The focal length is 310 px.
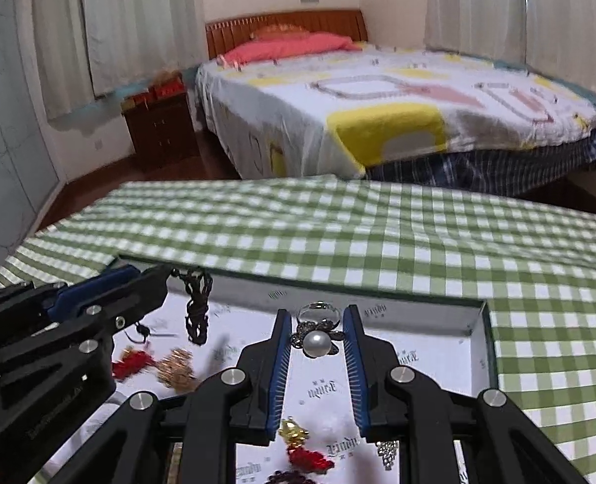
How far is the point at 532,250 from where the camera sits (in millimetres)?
264

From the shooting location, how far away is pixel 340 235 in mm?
283

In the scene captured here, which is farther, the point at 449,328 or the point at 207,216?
the point at 207,216

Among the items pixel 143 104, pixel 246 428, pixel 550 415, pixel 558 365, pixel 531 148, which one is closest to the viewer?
pixel 246 428

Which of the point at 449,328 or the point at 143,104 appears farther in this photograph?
the point at 143,104

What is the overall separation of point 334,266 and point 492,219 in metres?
0.23

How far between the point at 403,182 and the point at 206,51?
2068 millimetres

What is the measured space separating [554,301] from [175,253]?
0.38m

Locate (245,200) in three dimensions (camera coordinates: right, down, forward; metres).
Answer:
(-0.068, -0.053, 0.384)

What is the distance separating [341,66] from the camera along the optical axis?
95.5 cm

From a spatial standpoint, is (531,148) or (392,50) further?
(392,50)

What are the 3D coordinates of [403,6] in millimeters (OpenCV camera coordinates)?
(760, -1775, 1669)

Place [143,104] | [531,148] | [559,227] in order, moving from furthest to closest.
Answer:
[143,104], [531,148], [559,227]

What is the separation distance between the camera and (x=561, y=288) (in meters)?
0.20

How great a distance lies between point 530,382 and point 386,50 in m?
2.15

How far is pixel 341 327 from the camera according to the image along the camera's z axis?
0.431 feet

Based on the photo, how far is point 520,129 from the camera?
535mm

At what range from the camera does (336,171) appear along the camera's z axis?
431 mm

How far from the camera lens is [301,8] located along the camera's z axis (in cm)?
199.6

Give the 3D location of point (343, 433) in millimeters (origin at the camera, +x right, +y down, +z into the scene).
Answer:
(25, 114, 154)

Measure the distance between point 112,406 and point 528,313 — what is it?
33.6cm

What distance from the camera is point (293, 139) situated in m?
0.52

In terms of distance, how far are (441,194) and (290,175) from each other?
1.015 ft
